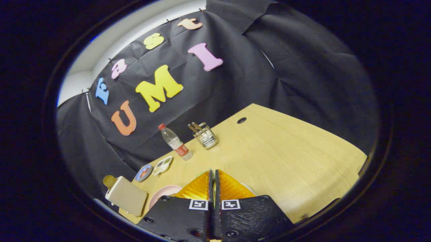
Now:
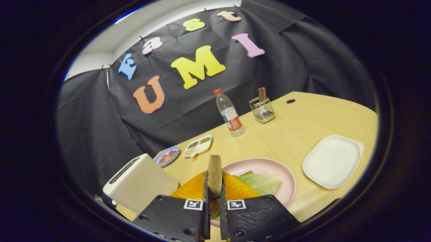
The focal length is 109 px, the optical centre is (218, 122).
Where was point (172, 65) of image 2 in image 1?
[136, 90]
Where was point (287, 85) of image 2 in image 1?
[251, 94]
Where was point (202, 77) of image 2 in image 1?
[163, 99]
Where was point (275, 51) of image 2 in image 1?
[238, 56]
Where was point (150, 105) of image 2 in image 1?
[126, 128]
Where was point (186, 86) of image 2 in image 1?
[151, 110]
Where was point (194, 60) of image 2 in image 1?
[154, 83]
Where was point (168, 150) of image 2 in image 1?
[145, 167]
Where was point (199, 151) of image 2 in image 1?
[161, 170]
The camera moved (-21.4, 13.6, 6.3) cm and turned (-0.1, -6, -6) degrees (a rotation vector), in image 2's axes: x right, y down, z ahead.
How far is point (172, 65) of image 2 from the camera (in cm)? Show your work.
Same point in image 1: (136, 90)
Lens distortion: too large to triangulate
Depth ≈ 70.1 cm
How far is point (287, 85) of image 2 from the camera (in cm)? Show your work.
Same point in image 1: (251, 94)
Lens distortion: too large to triangulate
Depth ≈ 72.3 cm
